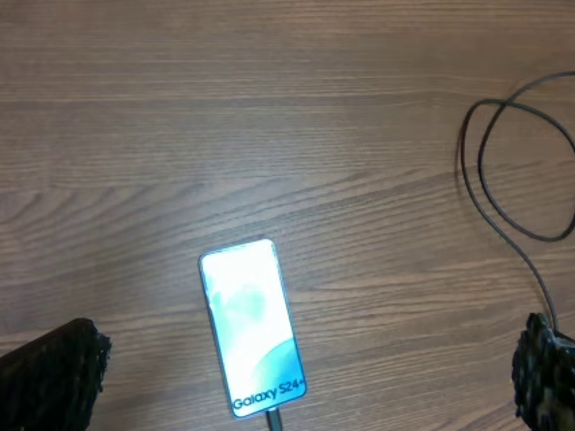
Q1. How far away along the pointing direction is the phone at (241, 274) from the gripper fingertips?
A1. Still 282 millimetres.

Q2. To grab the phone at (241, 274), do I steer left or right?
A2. Left, that's it.

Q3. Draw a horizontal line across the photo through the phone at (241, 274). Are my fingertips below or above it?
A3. The fingertips appear below the phone at (241, 274) in the photo.

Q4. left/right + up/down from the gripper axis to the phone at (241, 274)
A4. Go 74 millimetres left and 194 millimetres down.

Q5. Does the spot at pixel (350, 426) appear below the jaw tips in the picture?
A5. Yes.

